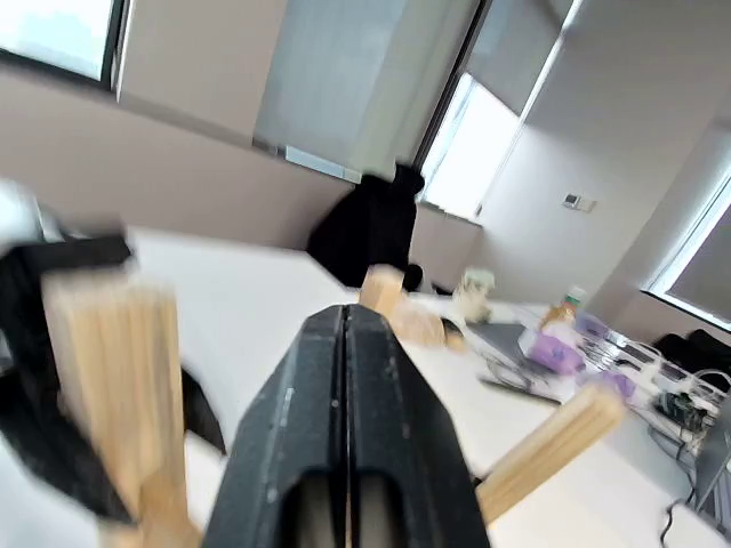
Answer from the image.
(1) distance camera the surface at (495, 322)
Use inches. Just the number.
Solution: 37.2
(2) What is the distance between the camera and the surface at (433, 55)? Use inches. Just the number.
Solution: 69.4
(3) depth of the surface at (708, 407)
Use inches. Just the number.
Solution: 35.3
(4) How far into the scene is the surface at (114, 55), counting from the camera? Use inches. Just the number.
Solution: 42.3
